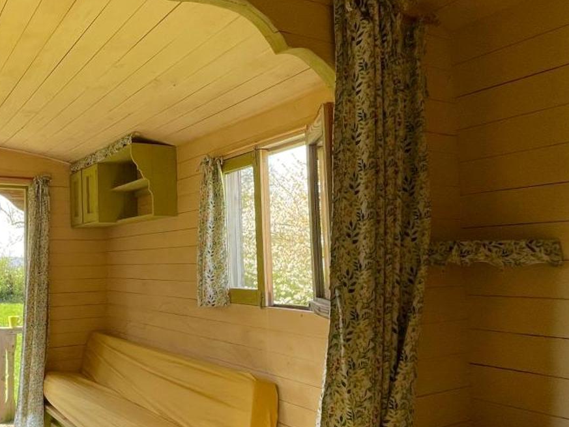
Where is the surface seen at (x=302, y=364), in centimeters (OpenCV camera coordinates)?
(5, 76, 260)

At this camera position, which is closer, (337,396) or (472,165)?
(337,396)

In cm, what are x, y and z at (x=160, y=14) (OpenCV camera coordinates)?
(-48, -75, 186)

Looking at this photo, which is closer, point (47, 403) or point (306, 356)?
point (306, 356)

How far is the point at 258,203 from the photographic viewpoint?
9.84 ft

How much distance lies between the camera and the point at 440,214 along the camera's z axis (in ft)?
7.26

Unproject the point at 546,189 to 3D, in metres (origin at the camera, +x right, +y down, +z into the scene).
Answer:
(0.85, -0.08, 2.04)

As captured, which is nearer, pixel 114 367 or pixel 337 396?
pixel 337 396

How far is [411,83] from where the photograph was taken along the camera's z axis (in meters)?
2.03

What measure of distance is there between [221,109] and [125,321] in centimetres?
223

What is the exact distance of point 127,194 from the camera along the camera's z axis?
4.00m

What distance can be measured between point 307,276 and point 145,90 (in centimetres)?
130

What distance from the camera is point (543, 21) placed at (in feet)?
6.82

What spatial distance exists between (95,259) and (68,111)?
6.37ft

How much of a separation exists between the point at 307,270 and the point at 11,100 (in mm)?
1959

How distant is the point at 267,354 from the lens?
2.80 meters

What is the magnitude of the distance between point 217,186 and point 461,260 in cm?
161

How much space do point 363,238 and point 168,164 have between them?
215 centimetres

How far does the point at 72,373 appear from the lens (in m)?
4.18

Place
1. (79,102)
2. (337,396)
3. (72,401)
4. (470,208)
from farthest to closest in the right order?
1. (72,401)
2. (79,102)
3. (470,208)
4. (337,396)

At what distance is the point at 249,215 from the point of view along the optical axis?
316cm

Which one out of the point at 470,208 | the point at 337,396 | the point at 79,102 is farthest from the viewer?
the point at 79,102

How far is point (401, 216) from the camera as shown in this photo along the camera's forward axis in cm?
192
